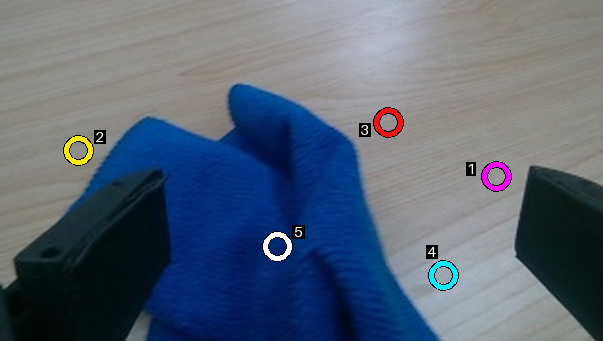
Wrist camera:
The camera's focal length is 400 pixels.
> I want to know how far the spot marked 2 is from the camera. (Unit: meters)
0.215 meters or so.
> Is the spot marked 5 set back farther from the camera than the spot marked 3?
No.
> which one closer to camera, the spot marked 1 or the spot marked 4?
The spot marked 4, I think.
